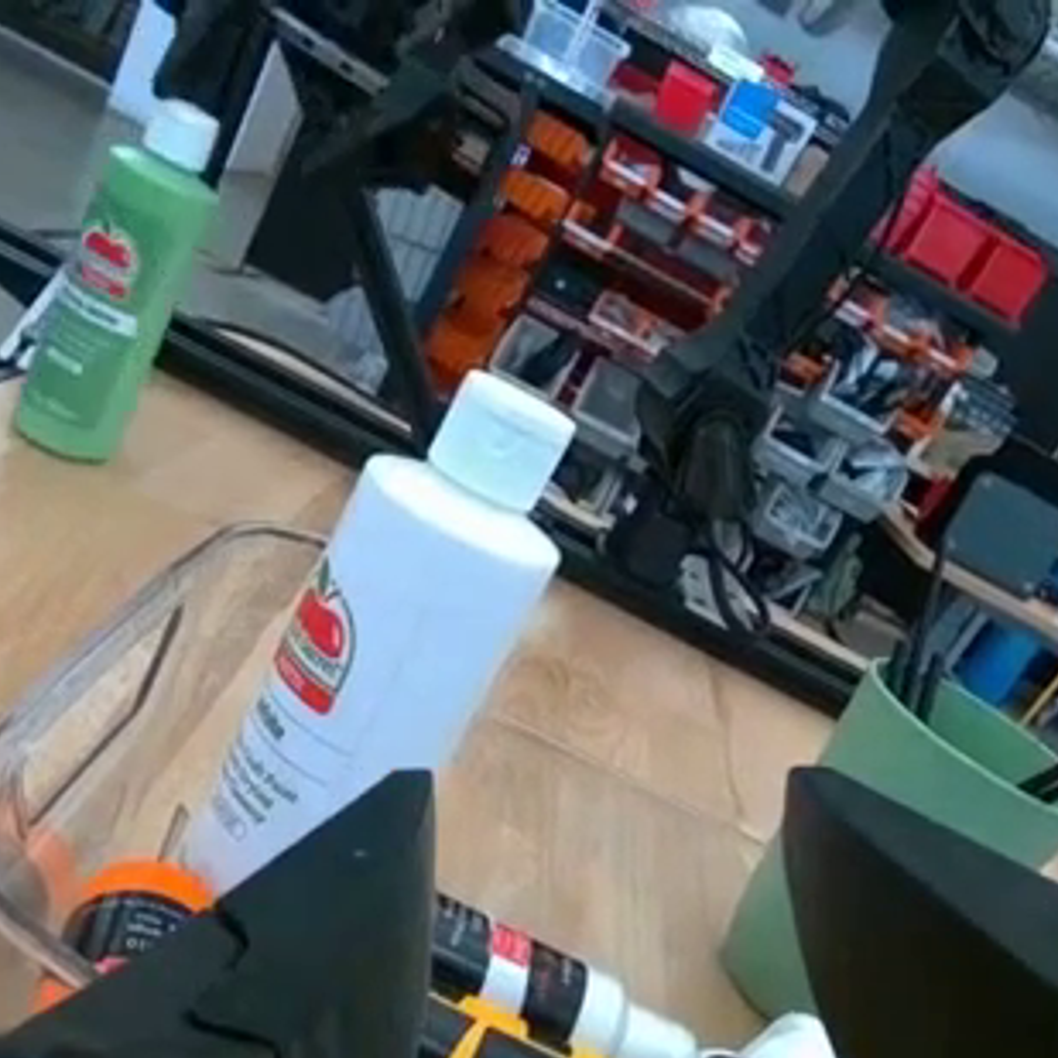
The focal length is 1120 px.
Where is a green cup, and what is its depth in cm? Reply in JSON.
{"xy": [946, 768], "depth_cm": 34.3}
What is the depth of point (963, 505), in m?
2.020
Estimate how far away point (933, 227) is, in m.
1.935
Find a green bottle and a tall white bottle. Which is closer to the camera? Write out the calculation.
Green bottle: at (131, 261), depth ≈ 47.4 cm
Tall white bottle: at (429, 580), depth ≈ 24.8 cm
Comparison: 24.8 < 47.4
Closer to the camera: tall white bottle
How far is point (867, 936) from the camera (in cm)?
8.7
